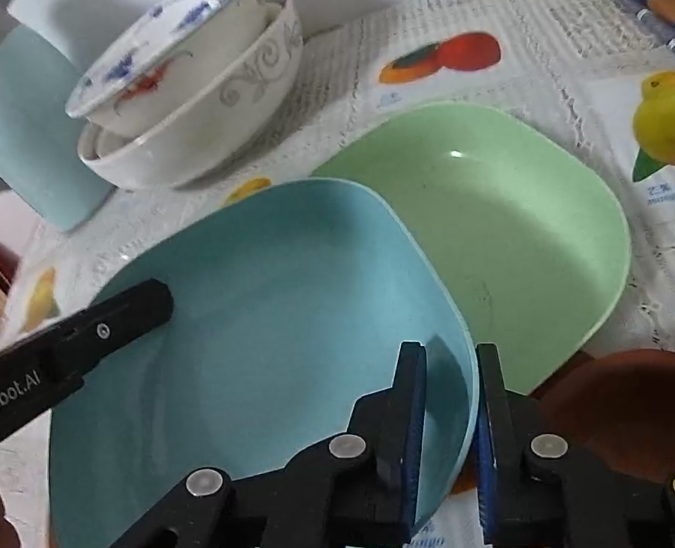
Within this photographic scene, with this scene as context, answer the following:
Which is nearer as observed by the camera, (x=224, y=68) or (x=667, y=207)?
(x=667, y=207)

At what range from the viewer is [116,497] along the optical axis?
15.0 centimetres

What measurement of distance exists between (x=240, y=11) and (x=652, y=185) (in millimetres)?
253

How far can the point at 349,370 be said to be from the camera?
0.533ft

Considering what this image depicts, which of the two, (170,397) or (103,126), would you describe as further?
(103,126)

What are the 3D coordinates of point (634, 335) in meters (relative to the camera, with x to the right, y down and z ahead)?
(0.104, 0.024, 0.139)

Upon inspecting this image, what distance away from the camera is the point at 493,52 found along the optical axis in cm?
25.7

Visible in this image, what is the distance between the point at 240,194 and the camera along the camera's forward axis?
0.27 m

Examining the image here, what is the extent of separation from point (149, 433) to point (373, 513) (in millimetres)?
135

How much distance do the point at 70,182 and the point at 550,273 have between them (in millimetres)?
397

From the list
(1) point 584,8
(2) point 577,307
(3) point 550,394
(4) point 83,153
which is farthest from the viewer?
(4) point 83,153

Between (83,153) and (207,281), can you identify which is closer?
(207,281)

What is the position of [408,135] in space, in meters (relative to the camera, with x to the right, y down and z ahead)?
(0.033, -0.066, 0.211)

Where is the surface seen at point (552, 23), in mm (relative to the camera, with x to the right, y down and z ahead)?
(137, -169, 251)

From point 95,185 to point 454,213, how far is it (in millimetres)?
340

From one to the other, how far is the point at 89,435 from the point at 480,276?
171mm

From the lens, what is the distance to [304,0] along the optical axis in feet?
1.20

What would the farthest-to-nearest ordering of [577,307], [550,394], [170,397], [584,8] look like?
[584,8] → [170,397] → [577,307] → [550,394]

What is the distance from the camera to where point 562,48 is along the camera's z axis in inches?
9.23

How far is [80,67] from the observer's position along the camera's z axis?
1.325 ft

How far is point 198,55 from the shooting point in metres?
0.24

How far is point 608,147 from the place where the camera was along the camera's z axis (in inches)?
7.21

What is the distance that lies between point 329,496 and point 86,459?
0.13 m
